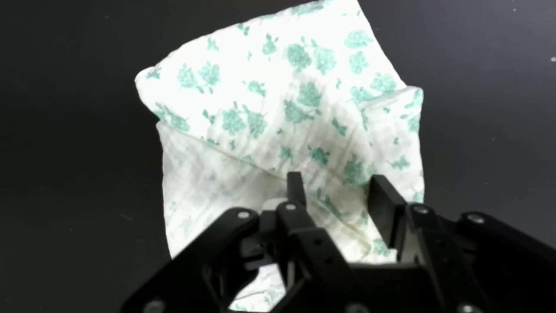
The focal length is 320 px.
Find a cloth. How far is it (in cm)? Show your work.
Position in the image: (279, 97)
Edges: (163, 169), (419, 118)
Apparent size = √((419 - 163)² + (169 - 118)²) = 261 px
Actual size ≈ 15.0 cm
Distance = focal length × actual size / apparent size = 320 × 15.0 / 261 = 18.4 cm
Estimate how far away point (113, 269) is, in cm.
26.5
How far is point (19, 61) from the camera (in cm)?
22.2
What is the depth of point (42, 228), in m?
0.262
